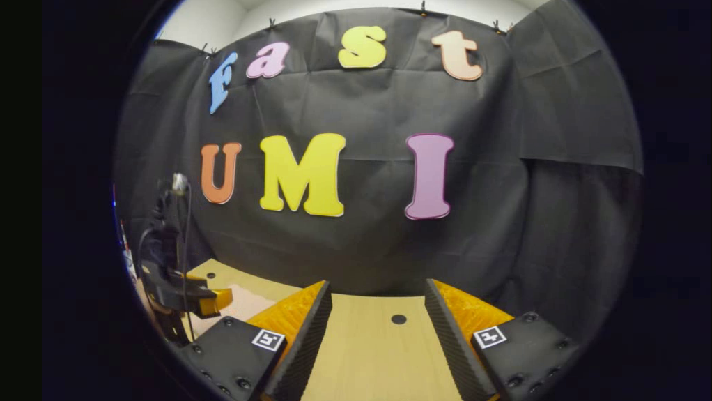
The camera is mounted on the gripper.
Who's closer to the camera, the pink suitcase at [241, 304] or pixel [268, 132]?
The pink suitcase at [241, 304].
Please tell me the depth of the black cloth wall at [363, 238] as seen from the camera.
Around 30.5 inches.
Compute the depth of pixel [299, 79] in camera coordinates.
Around 29.6 inches.
